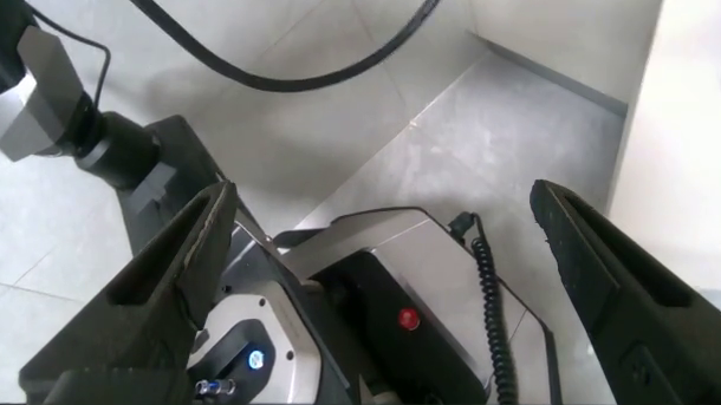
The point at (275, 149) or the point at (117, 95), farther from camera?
point at (275, 149)
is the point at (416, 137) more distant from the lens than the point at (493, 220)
Yes.
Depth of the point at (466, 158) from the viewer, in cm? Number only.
89.0
